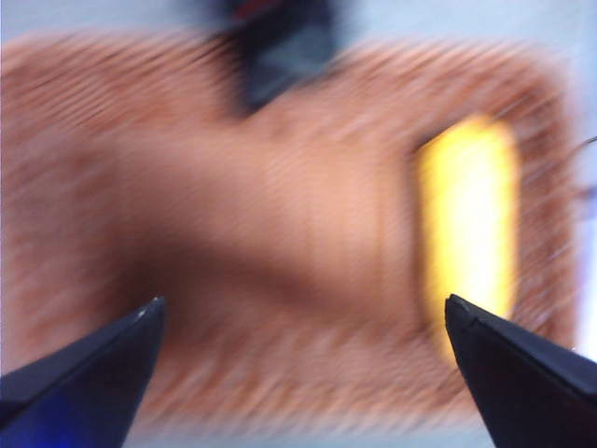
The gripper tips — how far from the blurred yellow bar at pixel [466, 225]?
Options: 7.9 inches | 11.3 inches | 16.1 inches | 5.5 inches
5.5 inches

